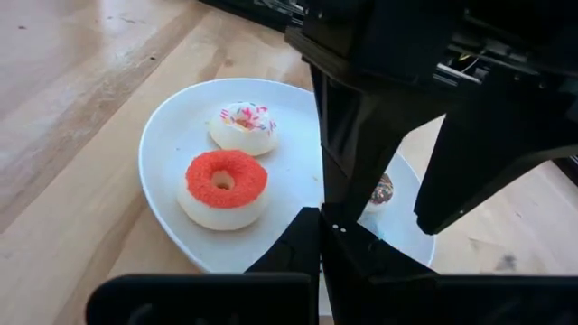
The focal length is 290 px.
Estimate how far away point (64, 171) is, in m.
0.15
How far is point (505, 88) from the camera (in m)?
0.11
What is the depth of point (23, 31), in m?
0.22
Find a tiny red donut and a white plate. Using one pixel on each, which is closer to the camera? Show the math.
Tiny red donut: pixel (231, 162), depth ≈ 17.0 cm
White plate: pixel (223, 252), depth ≈ 13.9 cm
Depths: 13.9 < 17.0
Closer: white plate
